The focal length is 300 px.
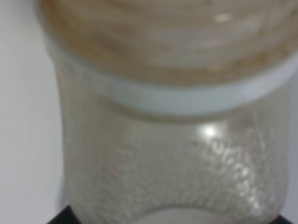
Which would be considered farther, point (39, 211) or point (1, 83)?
point (39, 211)

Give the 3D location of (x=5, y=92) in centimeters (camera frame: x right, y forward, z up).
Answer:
(-10.0, 20.9, 1.4)

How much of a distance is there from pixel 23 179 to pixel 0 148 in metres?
0.041

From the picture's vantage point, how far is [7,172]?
0.237 metres

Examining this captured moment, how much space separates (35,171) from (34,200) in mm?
32

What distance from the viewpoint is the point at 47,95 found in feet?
0.793

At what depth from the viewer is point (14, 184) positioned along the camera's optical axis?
24.7 centimetres

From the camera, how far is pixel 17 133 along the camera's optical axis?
23.1cm

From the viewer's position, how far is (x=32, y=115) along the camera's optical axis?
0.783 feet

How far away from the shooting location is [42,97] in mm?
239

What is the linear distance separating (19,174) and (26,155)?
0.64 inches

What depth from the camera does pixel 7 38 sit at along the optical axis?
195 millimetres

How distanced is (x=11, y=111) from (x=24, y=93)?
0.61 inches

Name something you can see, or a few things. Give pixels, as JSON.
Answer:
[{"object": "translucent bottle", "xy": [174, 154]}]

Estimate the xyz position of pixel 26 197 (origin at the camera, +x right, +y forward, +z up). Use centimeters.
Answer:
(-10.7, 26.4, -7.5)

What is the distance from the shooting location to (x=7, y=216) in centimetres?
25.3
